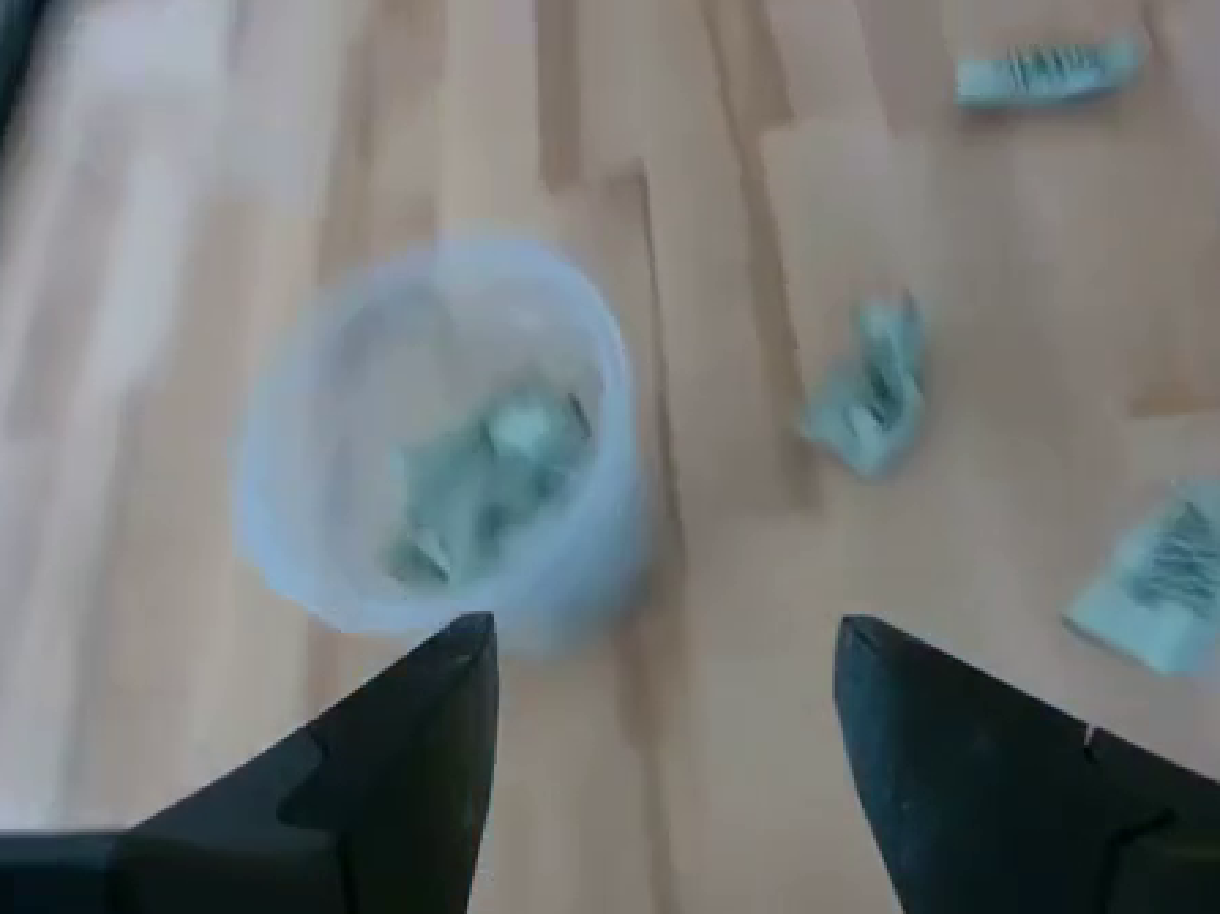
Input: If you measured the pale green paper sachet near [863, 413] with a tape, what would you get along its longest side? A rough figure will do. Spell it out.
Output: five centimetres
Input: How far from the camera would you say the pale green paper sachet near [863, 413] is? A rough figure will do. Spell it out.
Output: twenty-six centimetres
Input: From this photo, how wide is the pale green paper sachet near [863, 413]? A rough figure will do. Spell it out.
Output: three centimetres
